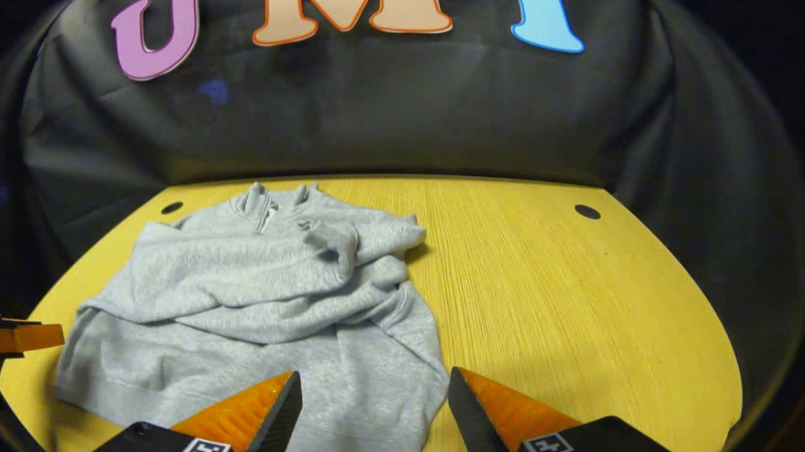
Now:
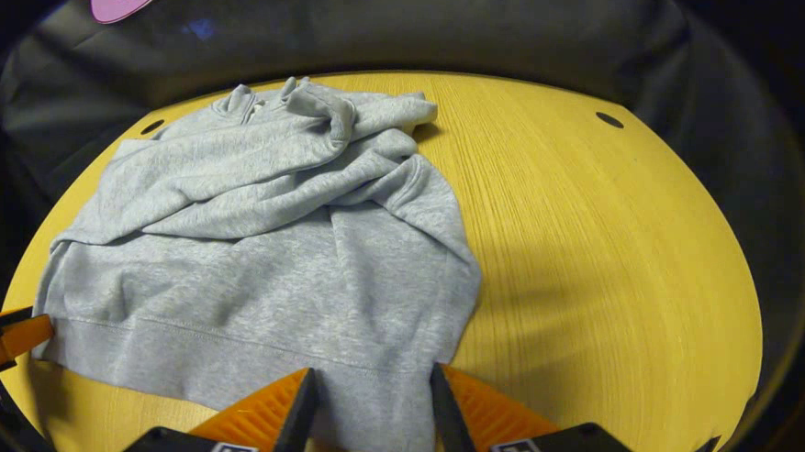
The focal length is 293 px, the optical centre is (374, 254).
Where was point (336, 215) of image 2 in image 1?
[341, 333]
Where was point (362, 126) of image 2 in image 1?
[362, 254]
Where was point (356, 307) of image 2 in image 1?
[354, 401]
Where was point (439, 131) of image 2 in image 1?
[427, 251]
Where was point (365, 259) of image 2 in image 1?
[362, 368]
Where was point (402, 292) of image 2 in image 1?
[389, 390]
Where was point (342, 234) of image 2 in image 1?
[345, 349]
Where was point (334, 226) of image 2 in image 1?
[339, 341]
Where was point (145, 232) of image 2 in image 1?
[177, 321]
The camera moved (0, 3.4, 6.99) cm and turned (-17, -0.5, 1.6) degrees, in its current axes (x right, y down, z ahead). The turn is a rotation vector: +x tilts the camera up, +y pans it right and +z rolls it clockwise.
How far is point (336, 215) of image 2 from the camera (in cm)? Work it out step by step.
In image 1: (341, 333)
Lens distortion: too large to triangulate
Depth by eye: about 21.2 cm
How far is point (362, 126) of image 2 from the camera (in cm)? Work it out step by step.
In image 1: (362, 254)
Lens distortion: too large to triangulate
Depth by eye: about 24.4 cm
